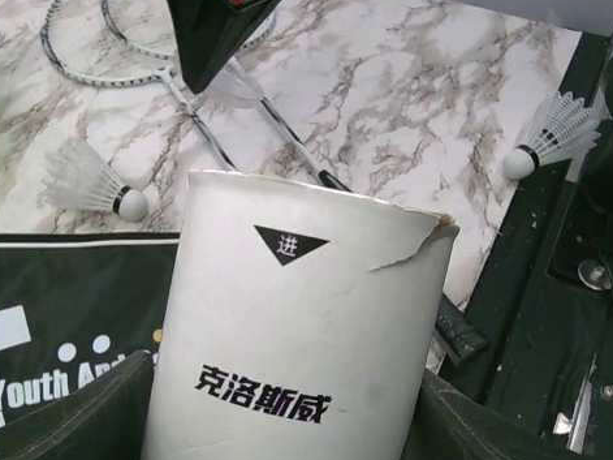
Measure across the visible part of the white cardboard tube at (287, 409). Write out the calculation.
Real span ≈ 5.5 cm
Opposite edges: (154, 386), (408, 430)
Span in pixels = sqrt((408 - 154)^2 + (430 - 386)^2) = 258 px
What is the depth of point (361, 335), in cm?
9.3
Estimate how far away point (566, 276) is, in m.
0.400
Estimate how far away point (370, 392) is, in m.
0.097
